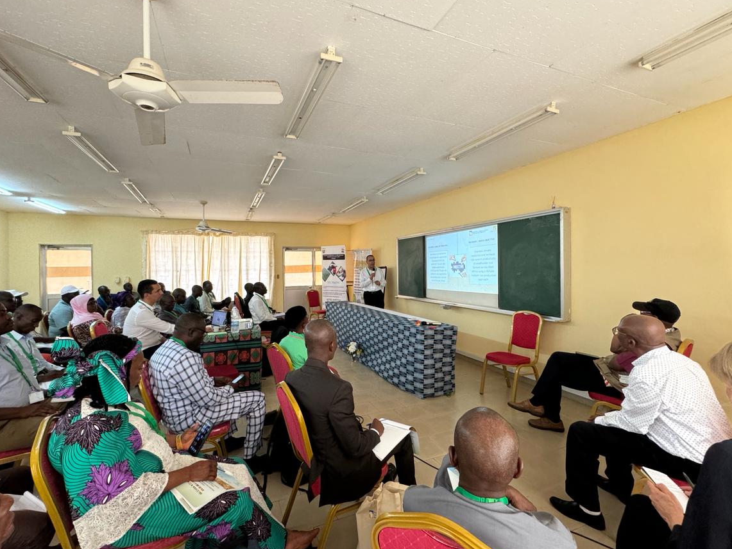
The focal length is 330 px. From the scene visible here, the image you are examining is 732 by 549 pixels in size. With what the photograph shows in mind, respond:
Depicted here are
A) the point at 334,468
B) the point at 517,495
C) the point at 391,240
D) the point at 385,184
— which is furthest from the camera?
the point at 391,240

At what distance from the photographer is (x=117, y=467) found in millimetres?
1094

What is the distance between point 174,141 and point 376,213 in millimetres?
5049

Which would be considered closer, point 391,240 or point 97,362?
point 97,362

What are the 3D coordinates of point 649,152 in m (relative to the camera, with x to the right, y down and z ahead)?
(2.58, -1.12, 3.06)

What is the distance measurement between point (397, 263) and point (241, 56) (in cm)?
540

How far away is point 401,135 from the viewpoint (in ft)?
10.4

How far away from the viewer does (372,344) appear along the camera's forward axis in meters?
4.66

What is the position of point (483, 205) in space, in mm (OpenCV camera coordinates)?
(1739, -1037, 4932)

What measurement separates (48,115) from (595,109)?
449cm

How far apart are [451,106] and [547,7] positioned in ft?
3.27

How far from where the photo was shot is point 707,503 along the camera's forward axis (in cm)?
93

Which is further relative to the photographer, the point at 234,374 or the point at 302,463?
the point at 234,374

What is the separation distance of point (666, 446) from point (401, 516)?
5.39ft

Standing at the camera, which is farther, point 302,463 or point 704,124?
point 704,124

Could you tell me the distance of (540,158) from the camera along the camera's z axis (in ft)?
13.0

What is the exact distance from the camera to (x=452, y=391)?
3836 millimetres

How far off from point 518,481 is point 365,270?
5.39 meters

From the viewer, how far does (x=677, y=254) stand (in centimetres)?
292

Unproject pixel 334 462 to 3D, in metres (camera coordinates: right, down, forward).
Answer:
(-0.15, 0.87, 1.52)

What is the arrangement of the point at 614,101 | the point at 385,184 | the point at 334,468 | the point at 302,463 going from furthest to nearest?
the point at 385,184
the point at 614,101
the point at 302,463
the point at 334,468

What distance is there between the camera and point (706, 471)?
96 centimetres

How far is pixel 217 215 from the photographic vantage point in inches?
300
